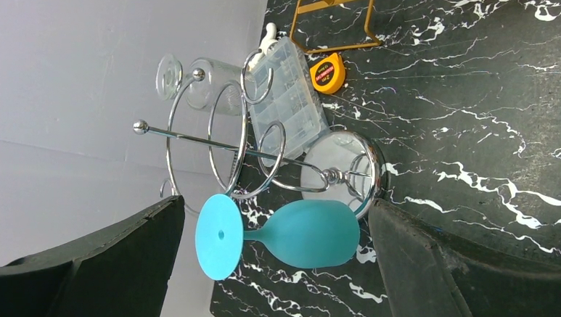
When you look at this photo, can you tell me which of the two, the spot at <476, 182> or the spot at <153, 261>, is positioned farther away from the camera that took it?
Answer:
the spot at <476, 182>
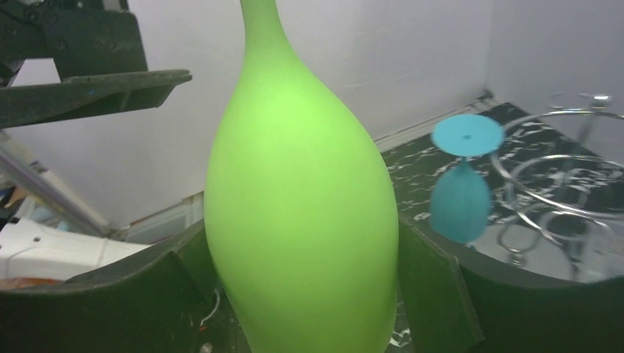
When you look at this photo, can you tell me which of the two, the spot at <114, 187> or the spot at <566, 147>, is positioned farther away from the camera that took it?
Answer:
the spot at <114, 187>
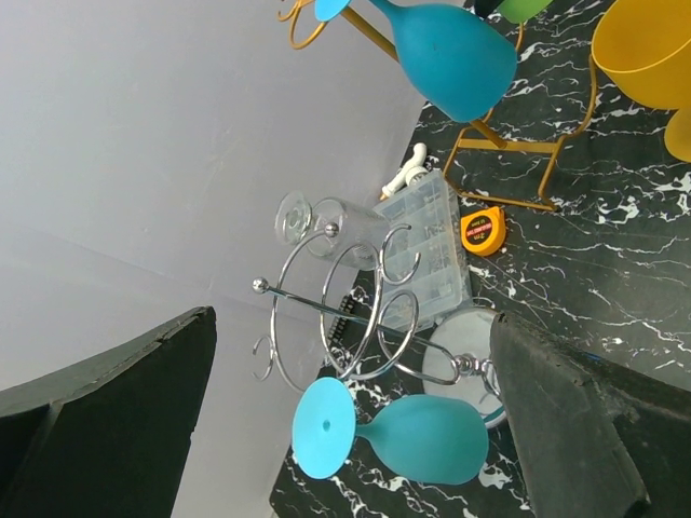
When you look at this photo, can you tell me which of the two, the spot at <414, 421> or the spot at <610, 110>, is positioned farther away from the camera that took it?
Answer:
the spot at <610, 110>
